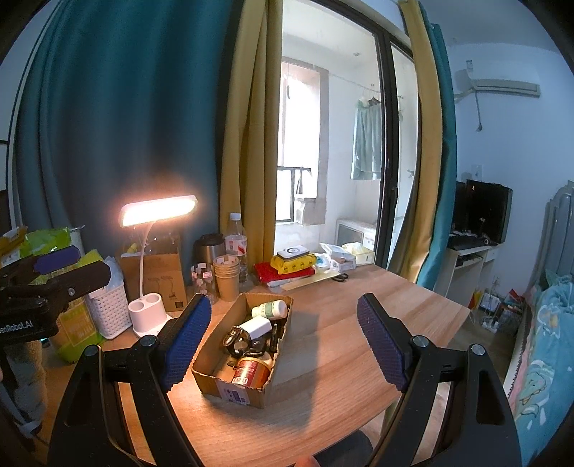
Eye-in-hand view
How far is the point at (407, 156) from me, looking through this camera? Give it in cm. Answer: Roughly 137.7 centimetres.
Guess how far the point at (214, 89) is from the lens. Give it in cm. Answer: Roughly 52.0 centimetres.
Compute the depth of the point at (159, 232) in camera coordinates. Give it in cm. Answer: Roughly 54.2 centimetres.
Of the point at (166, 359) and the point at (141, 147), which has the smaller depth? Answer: The point at (166, 359).
